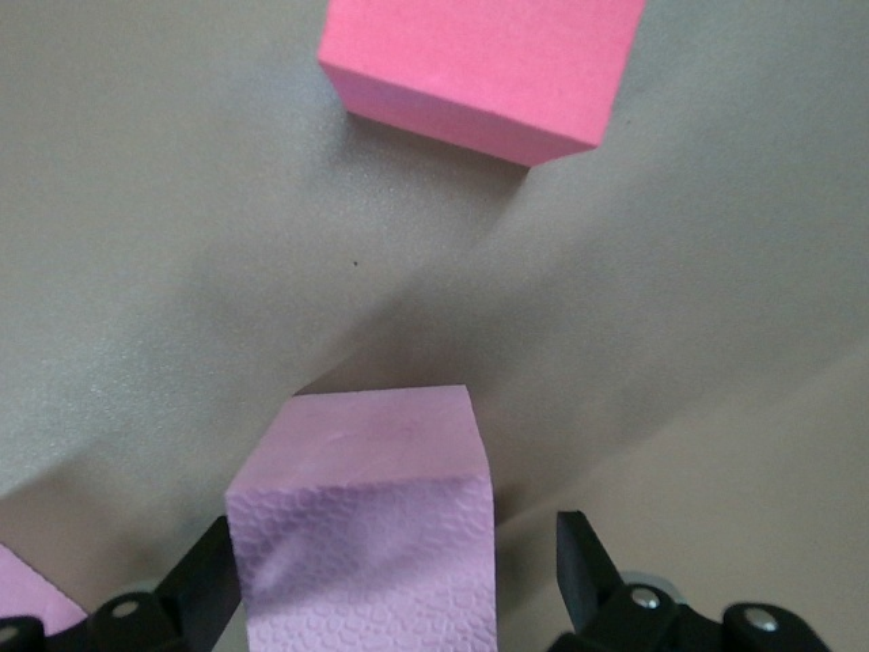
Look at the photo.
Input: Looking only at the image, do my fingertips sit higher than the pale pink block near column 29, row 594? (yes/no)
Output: Yes.
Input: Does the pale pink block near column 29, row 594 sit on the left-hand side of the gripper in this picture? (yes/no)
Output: Yes.
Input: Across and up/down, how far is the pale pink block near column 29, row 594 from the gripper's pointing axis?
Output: Shift 13.0 cm to the left and 3.4 cm down.
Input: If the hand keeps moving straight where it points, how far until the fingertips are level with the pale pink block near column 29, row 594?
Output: About 1.4 cm, forward only.
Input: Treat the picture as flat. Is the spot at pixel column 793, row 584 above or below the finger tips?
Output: In the picture, the spot at pixel column 793, row 584 is below the finger tips.
